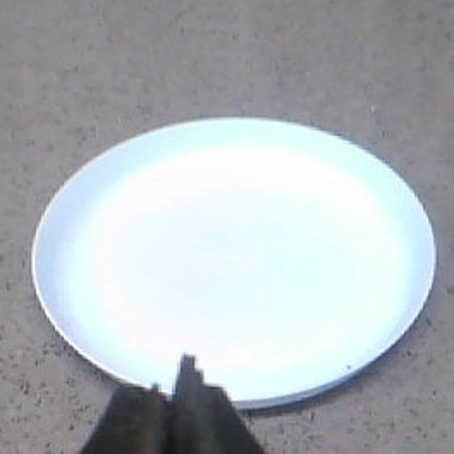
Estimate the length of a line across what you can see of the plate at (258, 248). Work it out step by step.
True size ≈ 18.2 cm
Opposite edges: (42, 217), (425, 300)
Size in pixels = √((425 - 42)² + (300 - 217)²) = 392 px
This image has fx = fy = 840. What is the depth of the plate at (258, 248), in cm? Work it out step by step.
Depth = focal length × true size / size in pixels = 840 × 18.2 / 392 = 39.0 cm
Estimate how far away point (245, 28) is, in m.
0.56
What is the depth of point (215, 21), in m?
0.57
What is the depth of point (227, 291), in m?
0.40
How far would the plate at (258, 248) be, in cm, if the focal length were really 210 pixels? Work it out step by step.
Depth = focal length × true size / size in pixels = 210 × 18.2 / 392 = 9.8 cm
